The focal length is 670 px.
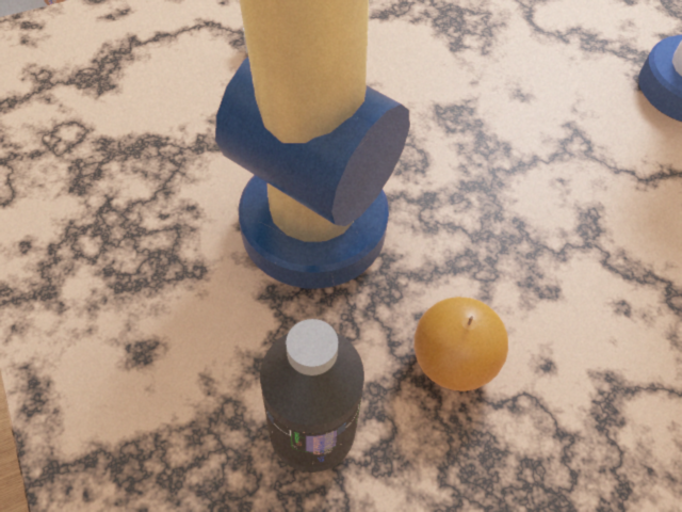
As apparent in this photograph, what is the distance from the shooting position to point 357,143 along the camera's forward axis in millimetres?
450

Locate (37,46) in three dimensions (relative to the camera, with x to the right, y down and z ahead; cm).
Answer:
(-33.5, -23.1, 73.9)

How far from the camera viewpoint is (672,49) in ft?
2.360

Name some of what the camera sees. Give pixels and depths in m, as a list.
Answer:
- bottle [312,396]: 0.401 m

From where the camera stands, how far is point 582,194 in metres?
0.652

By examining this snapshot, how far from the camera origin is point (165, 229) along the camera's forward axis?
61.3 cm

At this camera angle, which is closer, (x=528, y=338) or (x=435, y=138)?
(x=528, y=338)

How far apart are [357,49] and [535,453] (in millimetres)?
327

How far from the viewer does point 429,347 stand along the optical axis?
501mm

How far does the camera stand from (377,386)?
21.19 inches

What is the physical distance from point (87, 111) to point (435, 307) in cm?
42.0

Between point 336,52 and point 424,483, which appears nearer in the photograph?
point 336,52

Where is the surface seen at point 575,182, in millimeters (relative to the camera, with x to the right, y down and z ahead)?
(232, -72, 660)

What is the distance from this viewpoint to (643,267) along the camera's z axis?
0.609m

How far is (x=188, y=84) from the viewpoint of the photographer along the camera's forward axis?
2.345 feet

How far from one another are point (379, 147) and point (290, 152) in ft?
0.219

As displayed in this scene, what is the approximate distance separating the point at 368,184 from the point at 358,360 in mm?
145

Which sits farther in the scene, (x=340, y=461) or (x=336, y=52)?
(x=340, y=461)
